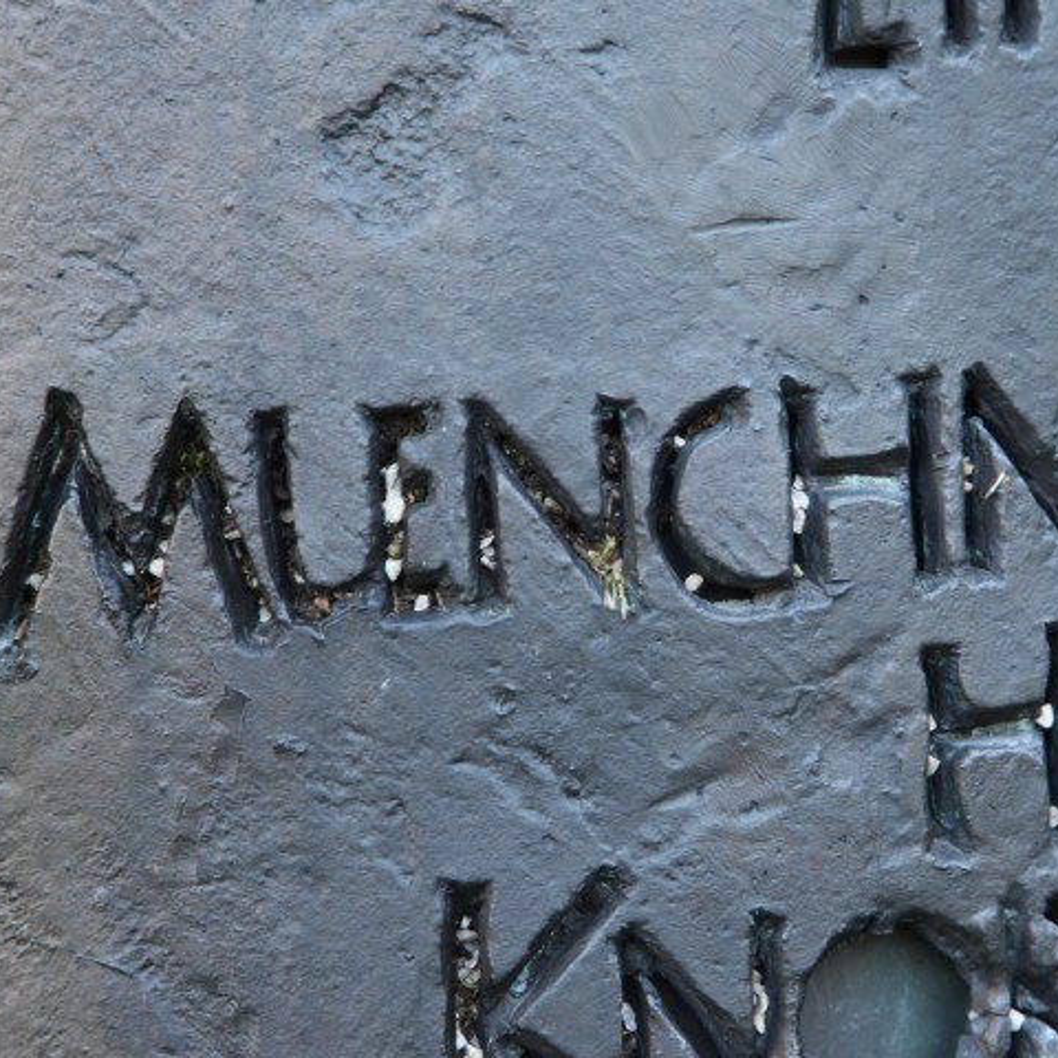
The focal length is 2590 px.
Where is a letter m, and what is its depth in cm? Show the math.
Location: (115, 534)
Edges: (1, 569), (228, 499)
Apparent size = √((228 − 1)² + (569 − 499)²) = 238 px
Real size ≈ 4.0 cm
Depth = focal length × real size / apparent size = 2590 × 4.0 / 238 = 43.5 cm
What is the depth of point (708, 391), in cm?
44.0
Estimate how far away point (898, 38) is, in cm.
44.8
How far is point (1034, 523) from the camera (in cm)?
45.6
